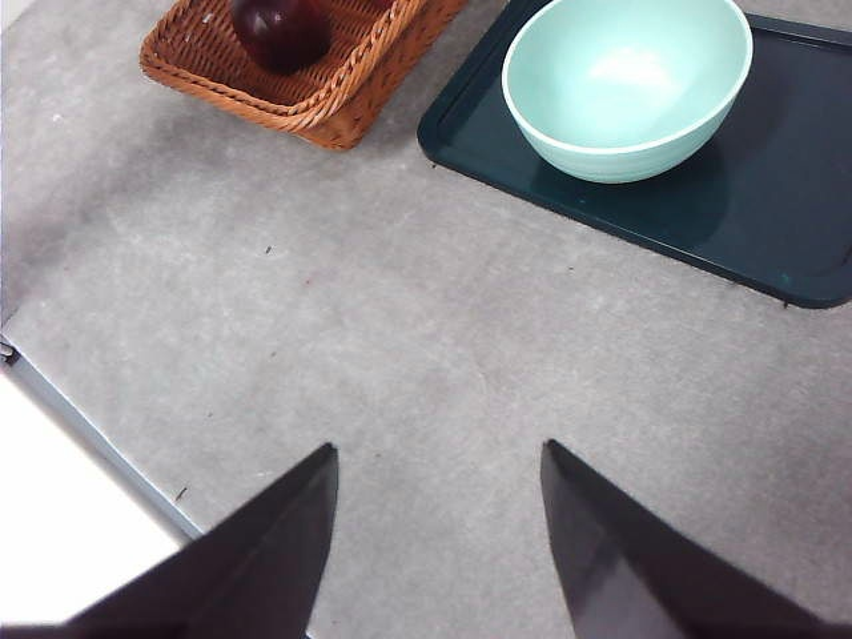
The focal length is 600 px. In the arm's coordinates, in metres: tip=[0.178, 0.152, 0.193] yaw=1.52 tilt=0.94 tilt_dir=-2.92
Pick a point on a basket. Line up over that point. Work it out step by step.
Basket: at (320, 100)
Going straight down, the gripper lands at: (567, 570)
Error right in the image ≈ -0.106 m
Error up in the image ≈ 0.246 m
Image right, in the arm's axes = (cos(yaw), sin(yaw)) = (cos(1.52), sin(1.52)) = (0.051, 0.999)
Image up, in the arm's axes = (-sin(yaw), cos(yaw)) = (-0.999, 0.051)
Move = error right × image right + error up × image up = -0.106 × (0.051, 0.999) + 0.246 × (-0.999, 0.051) = (-0.251, -0.093) m
Goal = tip + move = (0.178, 0.152) + (-0.251, -0.093) = (-0.073, 0.059) m
Length of the move = √((-0.251)² + (-0.093)²) = 0.268 m
Already lined up (within 0.02 m)? 0.268 ≥ 0.02, so no
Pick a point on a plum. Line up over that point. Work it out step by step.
Plum: at (282, 28)
Going straight down, the gripper lands at: (567, 570)
Error right in the image ≈ -0.150 m
Error up in the image ≈ 0.342 m
Image right, in the arm's axes = (cos(yaw), sin(yaw)) = (cos(1.52), sin(1.52)) = (0.051, 0.999)
Image up, in the arm's axes = (-sin(yaw), cos(yaw)) = (-0.999, 0.051)
Move = error right × image right + error up × image up = -0.150 × (0.051, 0.999) + 0.342 × (-0.999, 0.051) = (-0.349, -0.132) m
Goal = tip + move = (0.178, 0.152) + (-0.349, -0.132) = (-0.171, 0.020) m
Length of the move = √((-0.349)² + (-0.132)²) = 0.373 m
Already lined up (within 0.02 m)? 0.373 ≥ 0.02, so no
